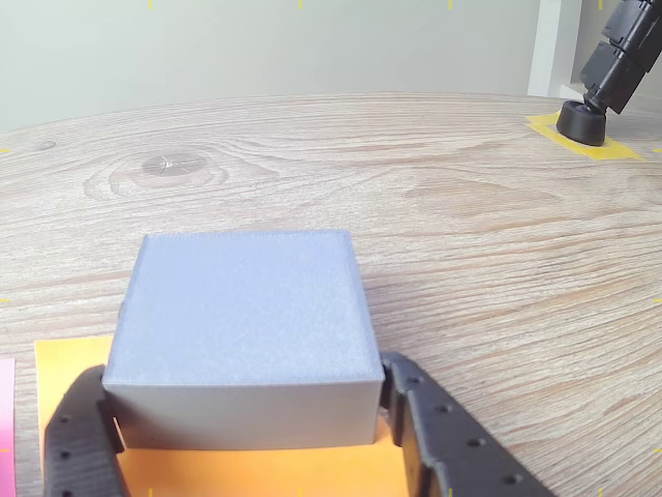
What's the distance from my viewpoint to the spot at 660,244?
23.0 centimeters.
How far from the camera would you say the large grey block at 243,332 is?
11.5 centimeters.
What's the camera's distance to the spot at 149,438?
11.5 centimeters.
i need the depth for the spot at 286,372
10.5 centimeters.
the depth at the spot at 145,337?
11.2 centimeters.
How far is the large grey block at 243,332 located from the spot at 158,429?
3.9 centimeters.
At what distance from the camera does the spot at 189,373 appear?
10.4 centimeters.
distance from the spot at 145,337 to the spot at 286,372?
4.6 centimeters.
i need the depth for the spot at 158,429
11.2 centimeters.
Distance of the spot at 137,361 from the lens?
10.6 centimeters.
